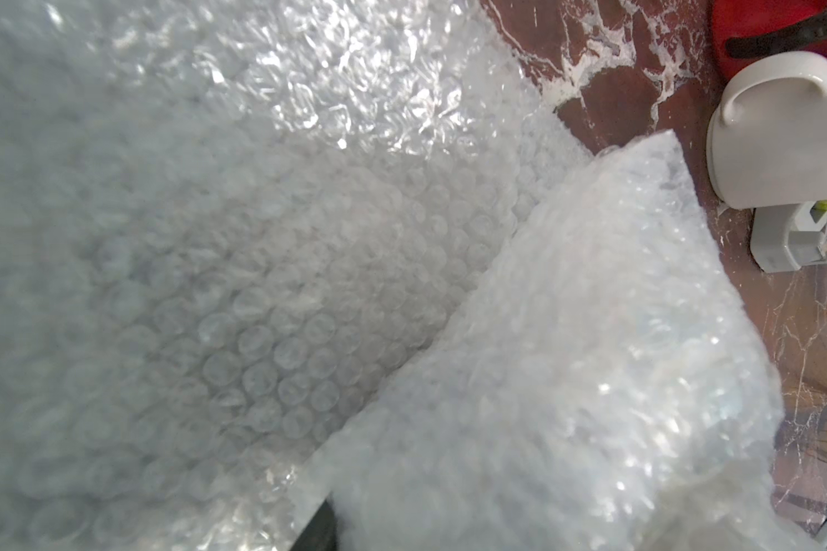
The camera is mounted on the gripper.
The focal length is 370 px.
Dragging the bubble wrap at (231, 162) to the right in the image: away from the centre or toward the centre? Toward the centre
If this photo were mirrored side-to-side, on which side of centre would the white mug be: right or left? Left
